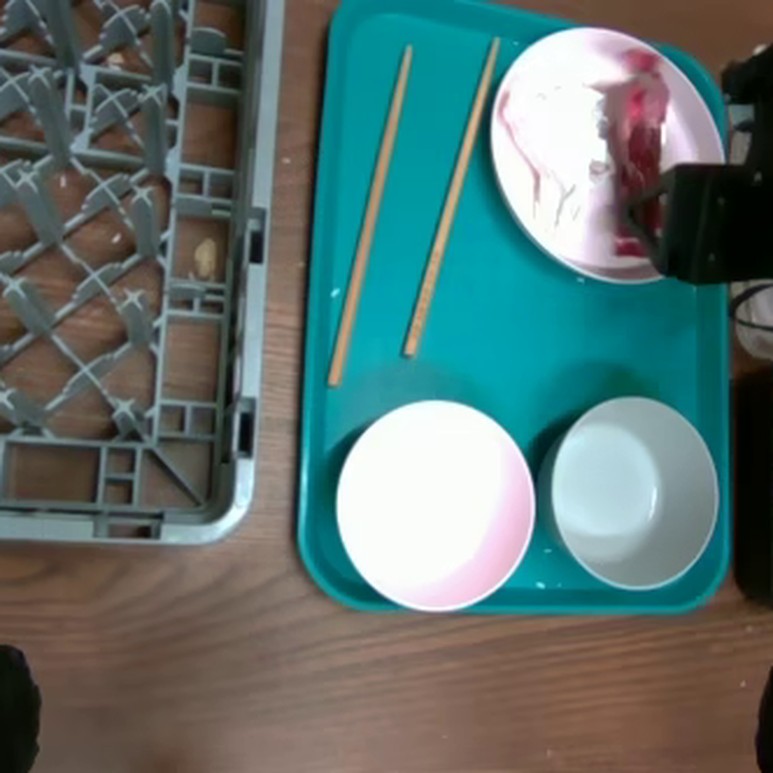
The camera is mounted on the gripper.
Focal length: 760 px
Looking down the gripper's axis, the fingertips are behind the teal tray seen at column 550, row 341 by 42 centimetres.
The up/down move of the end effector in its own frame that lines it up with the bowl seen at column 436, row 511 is 18 centimetres down.
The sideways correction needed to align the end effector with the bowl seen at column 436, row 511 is 2 centimetres to the right.
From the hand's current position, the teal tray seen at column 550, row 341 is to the right.
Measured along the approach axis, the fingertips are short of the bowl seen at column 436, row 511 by 32 centimetres.
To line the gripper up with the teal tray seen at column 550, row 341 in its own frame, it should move 10 centimetres to the right and 11 centimetres down.
